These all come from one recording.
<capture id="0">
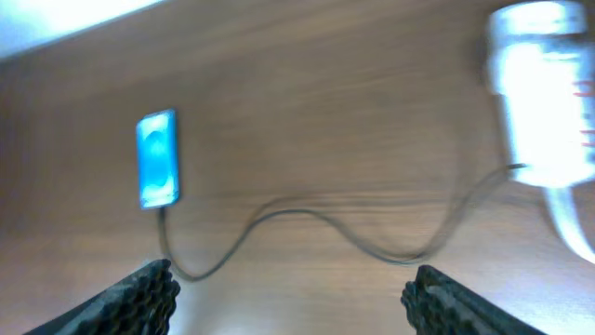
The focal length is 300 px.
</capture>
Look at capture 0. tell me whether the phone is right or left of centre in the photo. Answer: left
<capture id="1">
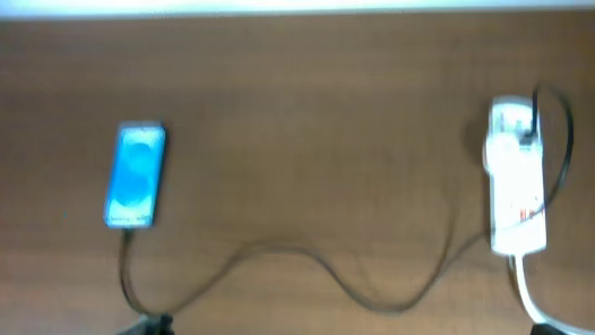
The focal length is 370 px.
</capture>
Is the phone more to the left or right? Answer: left
